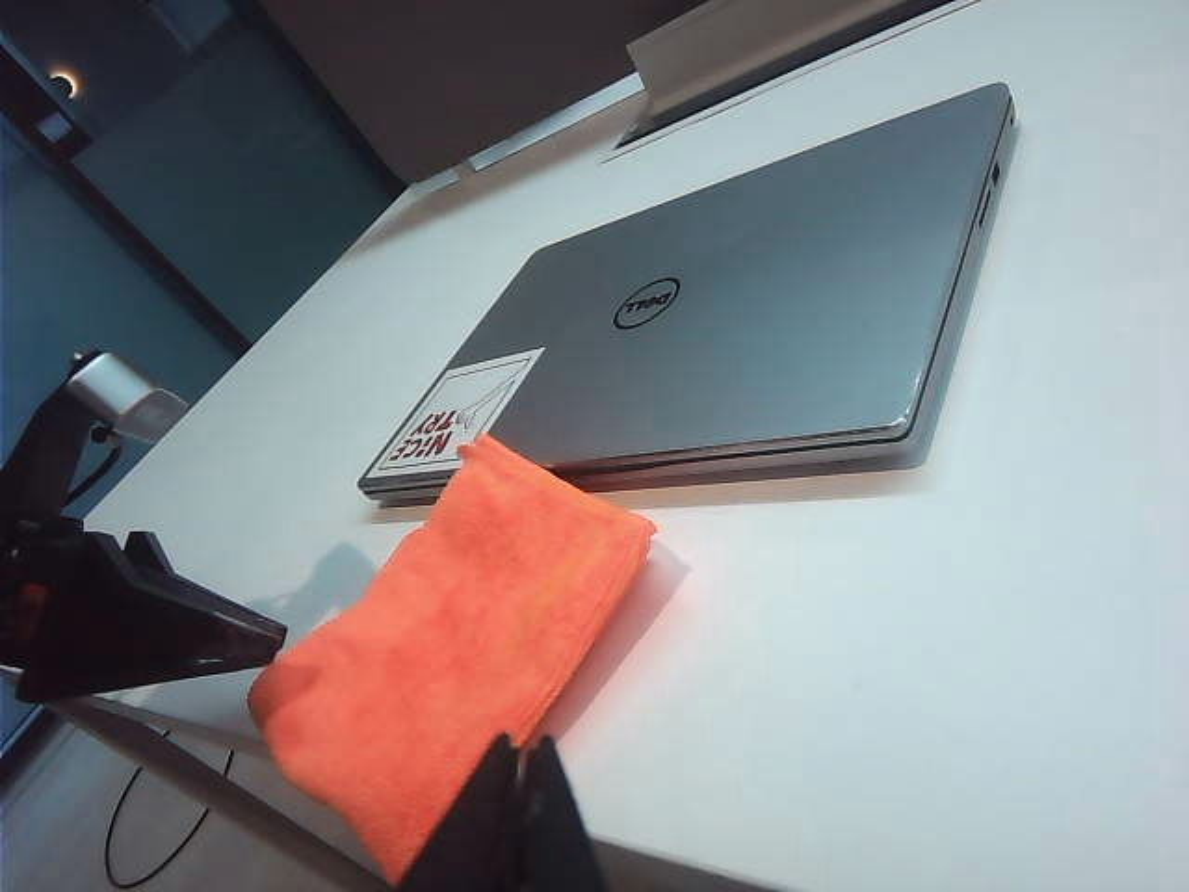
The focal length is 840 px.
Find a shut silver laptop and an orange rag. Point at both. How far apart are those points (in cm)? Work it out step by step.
Shut silver laptop: at (762, 316), depth ≈ 36.2 cm
Orange rag: at (454, 647), depth ≈ 32.7 cm
Offset in the image plane ≈ 18.3 cm
Depth offset = 36.2 - 32.7 = 3.5 cm
Total distance = √(offset in the image plane² + depth offset²) = √(18.3² + 3.5²) = 18.6 cm
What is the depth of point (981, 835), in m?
0.186
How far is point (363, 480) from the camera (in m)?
0.470
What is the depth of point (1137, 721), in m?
0.186
